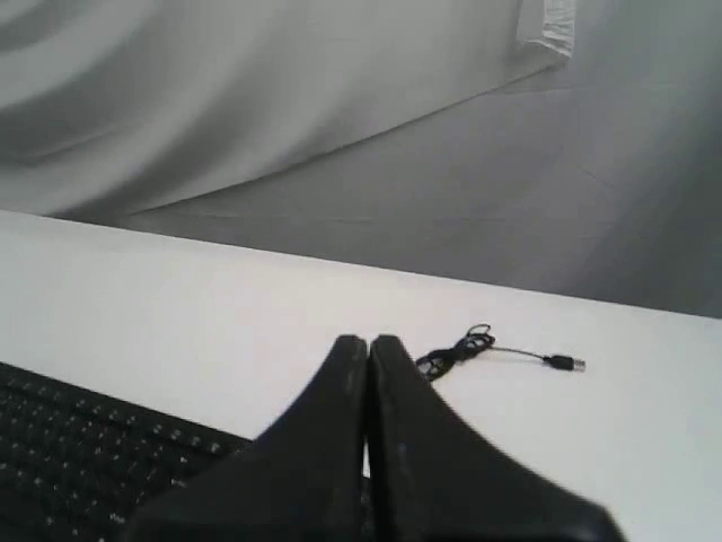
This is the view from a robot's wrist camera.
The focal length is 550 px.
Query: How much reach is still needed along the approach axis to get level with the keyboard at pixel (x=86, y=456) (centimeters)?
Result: Looks like 25.8 cm.
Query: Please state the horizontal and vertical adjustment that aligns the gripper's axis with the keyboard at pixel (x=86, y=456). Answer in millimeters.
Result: The gripper should go 214 mm to the left and 233 mm down.
